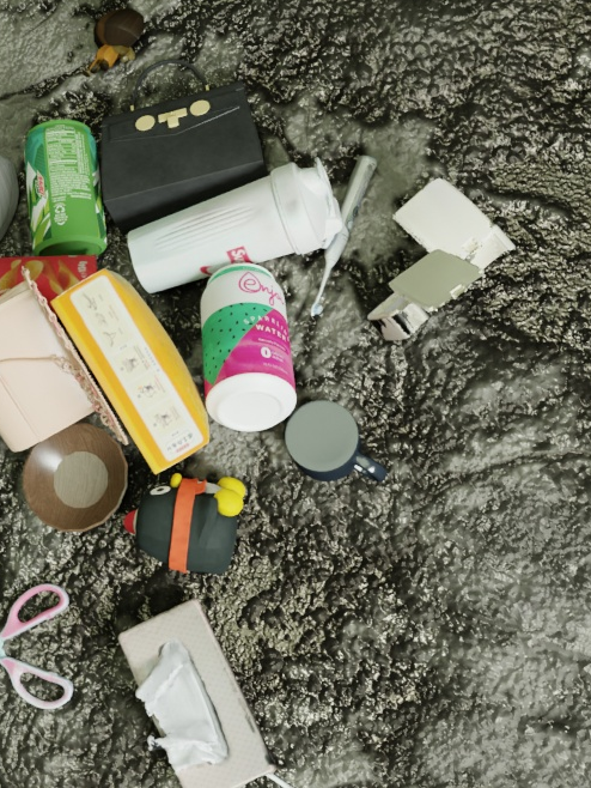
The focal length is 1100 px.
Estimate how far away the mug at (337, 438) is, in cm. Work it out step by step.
Opposite edges: (288, 419), (385, 477)
Real size across the view ≈ 11.3 cm
Size in pixels = sqrt((385 - 288)^2 + (477 - 419)^2) = 113 px
Depth = focal length * real size / size in pixels = 1100 * 11.3 / 113 = 110.0 cm
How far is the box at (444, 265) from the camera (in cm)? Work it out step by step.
Opposite edges: (369, 319), (486, 215)
Real size across the view ≈ 15.0 cm
Size in pixels = sqrt((486 - 369)^2 + (319 - 215)^2) = 157 px
Depth = focal length * real size / size in pixels = 1100 * 15.0 / 157 = 105.1 cm
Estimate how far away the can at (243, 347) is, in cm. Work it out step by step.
Opposite edges: (237, 263), (253, 431)
Real size across the view ≈ 17.2 cm
Size in pixels = sqrt((253 - 237)^2 + (431 - 263)^2) = 169 px
Depth = focal length * real size / size in pixels = 1100 * 17.2 / 169 = 112.0 cm
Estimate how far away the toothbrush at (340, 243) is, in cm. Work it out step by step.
Opposite edges: (369, 155), (311, 315)
Real size across the view ≈ 18.3 cm
Size in pixels = sqrt((369 - 311)^2 + (315 - 155)^2) = 170 px
Depth = focal length * real size / size in pixels = 1100 * 18.3 / 170 = 118.4 cm
